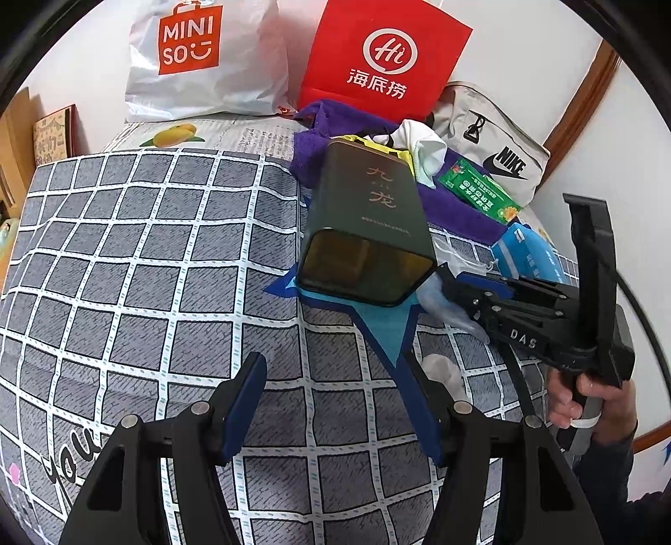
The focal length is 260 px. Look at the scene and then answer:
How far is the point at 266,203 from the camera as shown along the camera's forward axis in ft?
0.65

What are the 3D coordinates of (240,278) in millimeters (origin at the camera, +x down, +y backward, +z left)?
(-8, -161, 60)

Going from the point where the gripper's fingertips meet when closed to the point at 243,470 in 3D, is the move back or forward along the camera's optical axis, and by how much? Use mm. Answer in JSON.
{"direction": "back", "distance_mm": 27}

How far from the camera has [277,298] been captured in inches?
6.55

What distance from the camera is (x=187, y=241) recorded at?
16.6 cm

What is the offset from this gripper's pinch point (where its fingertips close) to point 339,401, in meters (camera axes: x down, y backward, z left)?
(0.030, -0.011, -0.005)

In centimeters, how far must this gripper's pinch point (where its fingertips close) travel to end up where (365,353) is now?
4.1

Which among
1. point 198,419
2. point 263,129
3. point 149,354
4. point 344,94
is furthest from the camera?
point 344,94

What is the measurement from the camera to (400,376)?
0.361ft

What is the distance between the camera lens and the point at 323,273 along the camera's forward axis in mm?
164

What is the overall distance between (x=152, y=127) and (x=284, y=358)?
1.169 feet

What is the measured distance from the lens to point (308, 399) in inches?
5.22

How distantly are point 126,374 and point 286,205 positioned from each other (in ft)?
0.59

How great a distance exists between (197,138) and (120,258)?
0.19 m

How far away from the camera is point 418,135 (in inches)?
9.49

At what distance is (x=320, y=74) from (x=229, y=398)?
43.0 cm

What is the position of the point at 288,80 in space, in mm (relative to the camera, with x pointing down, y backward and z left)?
(-350, -317, 71)

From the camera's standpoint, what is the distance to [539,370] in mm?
204

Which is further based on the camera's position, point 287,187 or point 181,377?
point 287,187

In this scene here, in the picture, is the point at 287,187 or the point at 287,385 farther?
the point at 287,187

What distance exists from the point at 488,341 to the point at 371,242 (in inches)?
6.19

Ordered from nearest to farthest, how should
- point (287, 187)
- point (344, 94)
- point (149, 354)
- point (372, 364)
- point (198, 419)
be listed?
point (198, 419) < point (149, 354) < point (372, 364) < point (287, 187) < point (344, 94)

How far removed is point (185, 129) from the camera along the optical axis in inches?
9.73

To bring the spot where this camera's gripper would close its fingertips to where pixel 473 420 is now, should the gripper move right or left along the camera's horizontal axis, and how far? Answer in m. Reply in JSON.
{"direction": "right", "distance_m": 0.046}

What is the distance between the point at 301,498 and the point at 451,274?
0.21 metres

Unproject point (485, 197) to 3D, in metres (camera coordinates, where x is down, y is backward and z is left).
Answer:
(-0.131, -0.296, -0.214)

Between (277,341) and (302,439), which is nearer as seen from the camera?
(302,439)
